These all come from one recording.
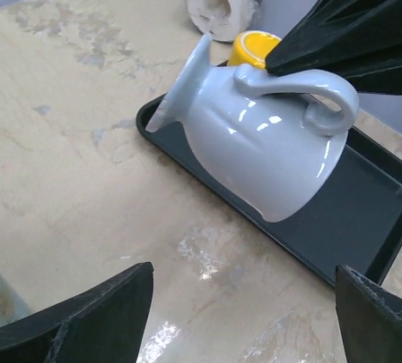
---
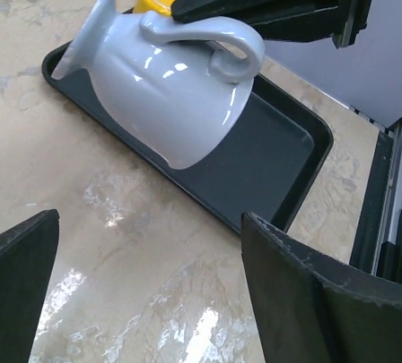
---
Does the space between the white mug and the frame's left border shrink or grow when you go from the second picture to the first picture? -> Grow.
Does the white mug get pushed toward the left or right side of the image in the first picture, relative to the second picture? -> Right.
